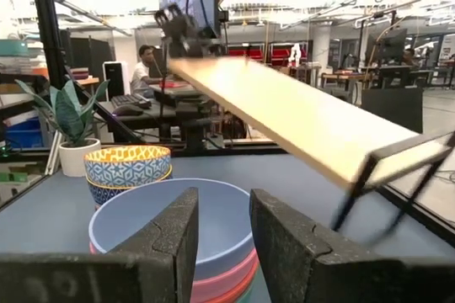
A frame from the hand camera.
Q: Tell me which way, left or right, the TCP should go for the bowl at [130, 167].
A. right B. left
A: B
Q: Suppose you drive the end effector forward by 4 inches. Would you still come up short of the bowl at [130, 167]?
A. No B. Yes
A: B
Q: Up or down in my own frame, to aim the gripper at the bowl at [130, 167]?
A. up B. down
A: B
